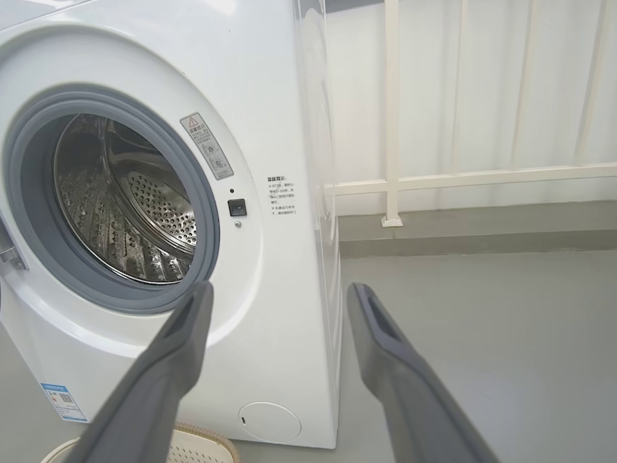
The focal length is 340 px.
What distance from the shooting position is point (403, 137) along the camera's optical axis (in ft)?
4.018

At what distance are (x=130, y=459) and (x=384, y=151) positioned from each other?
125.0cm

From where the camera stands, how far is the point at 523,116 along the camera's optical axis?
45.37 inches

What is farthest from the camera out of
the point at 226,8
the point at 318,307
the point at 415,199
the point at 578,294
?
the point at 415,199

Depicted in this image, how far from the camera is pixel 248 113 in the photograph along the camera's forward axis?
0.355 m

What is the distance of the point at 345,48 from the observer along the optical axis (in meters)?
1.109

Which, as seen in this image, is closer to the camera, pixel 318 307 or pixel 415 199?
pixel 318 307

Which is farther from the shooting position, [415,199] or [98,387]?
[415,199]

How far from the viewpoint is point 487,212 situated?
4.316 ft

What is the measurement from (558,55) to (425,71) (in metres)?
0.375

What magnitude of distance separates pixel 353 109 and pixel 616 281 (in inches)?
34.87

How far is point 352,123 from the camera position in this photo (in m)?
1.201

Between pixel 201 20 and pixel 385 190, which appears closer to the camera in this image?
pixel 201 20

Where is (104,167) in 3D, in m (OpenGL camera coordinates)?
(-0.461, 0.145, -0.724)

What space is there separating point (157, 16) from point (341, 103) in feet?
2.993

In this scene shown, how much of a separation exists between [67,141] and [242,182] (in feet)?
1.135

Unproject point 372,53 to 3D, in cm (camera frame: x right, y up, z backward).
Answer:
(19.8, 55.9, -110.8)

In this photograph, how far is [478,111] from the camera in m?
1.169

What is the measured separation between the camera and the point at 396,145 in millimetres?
1165

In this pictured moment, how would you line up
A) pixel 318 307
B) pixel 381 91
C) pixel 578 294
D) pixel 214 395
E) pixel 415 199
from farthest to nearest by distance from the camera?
pixel 415 199
pixel 381 91
pixel 578 294
pixel 214 395
pixel 318 307

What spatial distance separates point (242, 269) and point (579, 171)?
1.214 m

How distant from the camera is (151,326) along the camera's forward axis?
0.522 m

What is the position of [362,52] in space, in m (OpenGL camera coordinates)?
(0.168, 0.565, -1.108)
